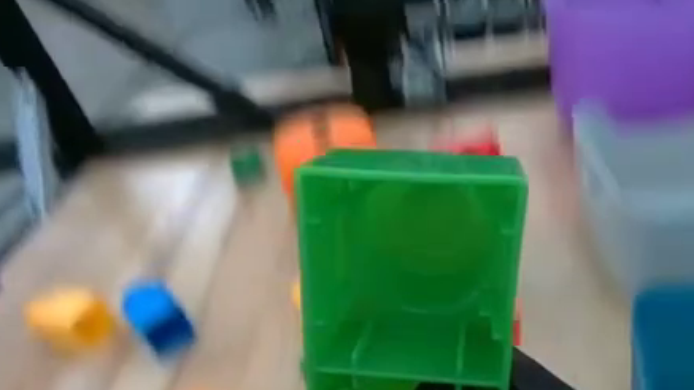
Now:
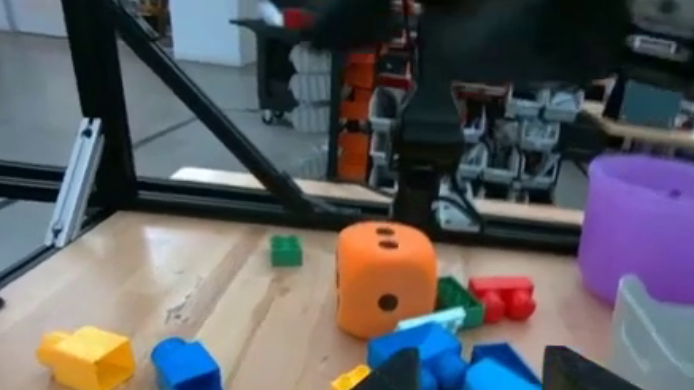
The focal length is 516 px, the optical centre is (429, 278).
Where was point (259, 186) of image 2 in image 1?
[218, 99]
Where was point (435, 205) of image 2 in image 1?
[396, 73]
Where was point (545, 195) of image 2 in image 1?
hidden
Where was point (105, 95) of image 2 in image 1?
[21, 48]
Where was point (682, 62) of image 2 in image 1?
moved
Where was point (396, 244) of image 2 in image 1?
[329, 138]
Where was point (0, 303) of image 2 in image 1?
out of view
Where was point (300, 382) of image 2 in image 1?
[268, 299]
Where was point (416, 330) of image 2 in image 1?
hidden
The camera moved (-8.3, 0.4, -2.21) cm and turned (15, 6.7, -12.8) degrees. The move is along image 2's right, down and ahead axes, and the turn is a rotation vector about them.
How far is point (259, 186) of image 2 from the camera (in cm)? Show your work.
Match in image 1: (218, 99)
Lens distortion: small
With the camera's turn undone = (218, 99) rotated by (-15, -6.7, 12.8) degrees = (191, 187)
Shift in x = 191 − 259 = -68 px
Pixels from centre = 191 − 429 = -238 px
Depth = (focal length × move right − pixels from centre × move ahead) / shift = (516 × (-8.3) − (-238) × (-2.21)) / (-68) = (-4282.8 − 525.98) / (-68) = -4808.78 / (-68) = 70.7 cm
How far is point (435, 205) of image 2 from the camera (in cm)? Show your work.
Match in image 1: (396, 73)
Lens distortion: small
With the camera's turn undone = (396, 73) rotated by (-15, -6.7, 12.8) degrees = (368, 207)
Shift in x = 368 − 435 = -67 px
Pixels from centre = 368 − 429 = -61 px
Depth = (focal length × move right − pixels from centre × move ahead) / shift = (516 × (-8.3) − (-61) × (-2.21)) / (-67) = (-4282.8 − 134.81) / (-67) = -4417.61 / (-67) = 65.9 cm
